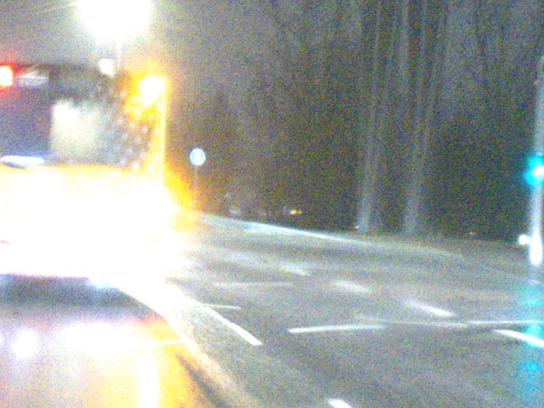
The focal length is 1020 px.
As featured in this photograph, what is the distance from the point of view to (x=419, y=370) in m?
9.51

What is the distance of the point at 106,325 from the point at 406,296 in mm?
5944

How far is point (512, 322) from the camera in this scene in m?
13.9

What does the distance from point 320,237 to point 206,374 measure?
21454 millimetres

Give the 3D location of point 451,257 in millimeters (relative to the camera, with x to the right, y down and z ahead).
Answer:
(4826, 1382, 28169)

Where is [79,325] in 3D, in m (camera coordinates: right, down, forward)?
(-2.40, 1.44, 12.54)

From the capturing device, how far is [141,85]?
12.9 m

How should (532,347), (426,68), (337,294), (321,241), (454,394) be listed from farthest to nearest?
1. (426,68)
2. (321,241)
3. (337,294)
4. (532,347)
5. (454,394)

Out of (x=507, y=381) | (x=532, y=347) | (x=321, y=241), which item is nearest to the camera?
(x=507, y=381)

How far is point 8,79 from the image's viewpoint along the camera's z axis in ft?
40.7

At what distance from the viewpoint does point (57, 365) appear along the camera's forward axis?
12.6 metres

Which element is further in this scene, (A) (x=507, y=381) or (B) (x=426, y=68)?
(B) (x=426, y=68)

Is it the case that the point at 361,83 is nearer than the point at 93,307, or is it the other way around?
the point at 93,307

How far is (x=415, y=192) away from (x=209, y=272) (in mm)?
24328

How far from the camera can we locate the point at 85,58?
1265cm

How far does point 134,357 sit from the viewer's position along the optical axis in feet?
42.6

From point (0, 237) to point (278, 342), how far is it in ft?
13.0

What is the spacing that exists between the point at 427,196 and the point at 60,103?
31.0 m

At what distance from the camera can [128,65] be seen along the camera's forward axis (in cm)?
1255

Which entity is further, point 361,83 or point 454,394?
point 361,83

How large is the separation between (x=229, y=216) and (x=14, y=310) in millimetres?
19670

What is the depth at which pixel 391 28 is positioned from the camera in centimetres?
4333

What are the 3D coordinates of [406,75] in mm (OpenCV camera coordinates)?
(5521, -5040, 42584)
